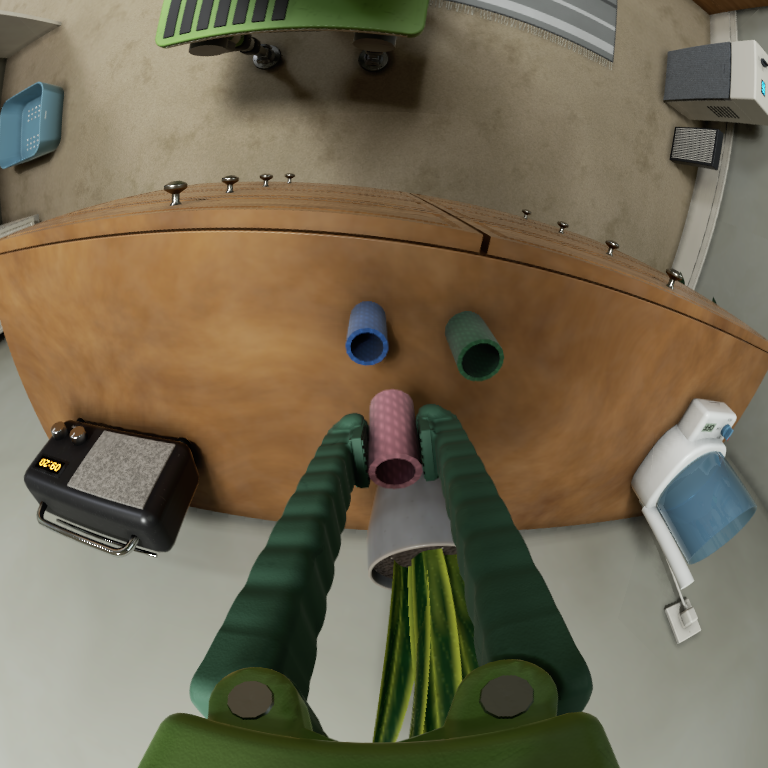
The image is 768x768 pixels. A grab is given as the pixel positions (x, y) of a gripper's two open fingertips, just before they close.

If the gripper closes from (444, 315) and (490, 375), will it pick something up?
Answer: Yes

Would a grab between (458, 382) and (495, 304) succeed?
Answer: Yes

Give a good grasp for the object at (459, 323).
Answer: [[442, 359], [501, 328]]

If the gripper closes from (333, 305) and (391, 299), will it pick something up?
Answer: No

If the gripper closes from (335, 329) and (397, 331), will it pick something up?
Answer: Yes

